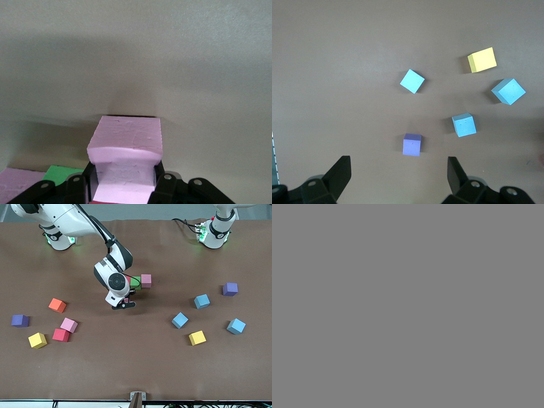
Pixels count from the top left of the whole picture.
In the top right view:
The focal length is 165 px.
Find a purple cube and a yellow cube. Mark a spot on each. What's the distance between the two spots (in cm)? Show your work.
Purple cube: at (411, 144), depth ≈ 58.1 cm
Yellow cube: at (482, 60), depth ≈ 51.2 cm
Offset across the image ≈ 35.5 cm
Depth offset = 58.1 - 51.2 = 6.9 cm
Straight-line distance = sqrt(offset across the image^2 + depth offset^2) = sqrt(35.5^2 + 6.9^2) = 36.2 cm
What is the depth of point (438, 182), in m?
0.656
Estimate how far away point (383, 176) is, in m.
0.679
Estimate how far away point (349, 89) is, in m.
0.637
